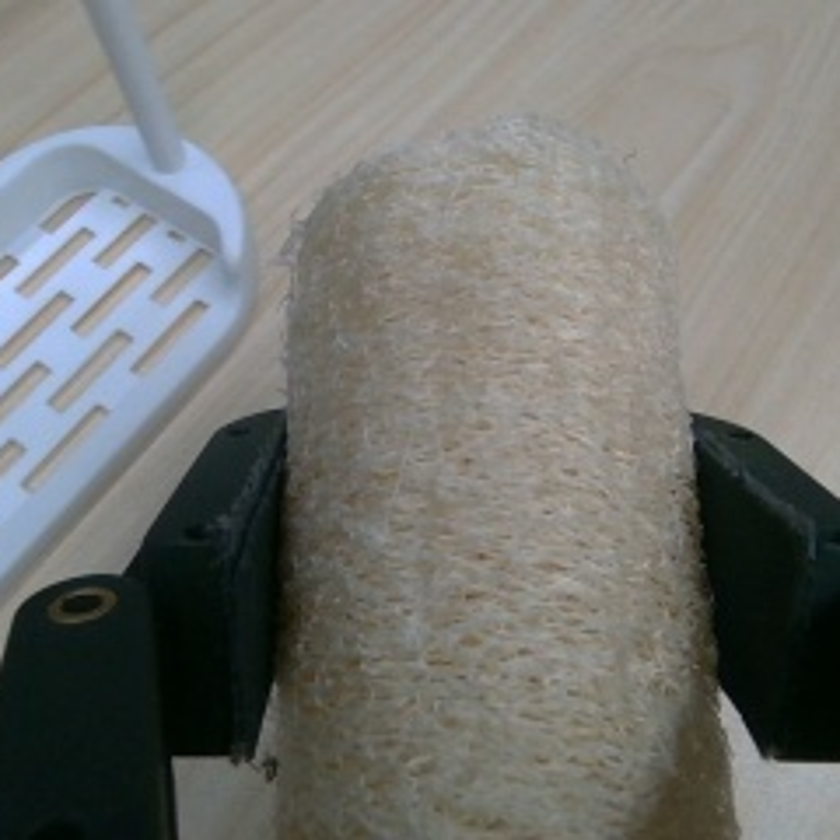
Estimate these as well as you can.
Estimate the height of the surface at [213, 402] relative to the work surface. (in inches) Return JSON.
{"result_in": 0.0}
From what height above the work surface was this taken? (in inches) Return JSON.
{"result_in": 5.8}
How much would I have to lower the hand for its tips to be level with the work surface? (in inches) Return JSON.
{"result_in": 1.7}
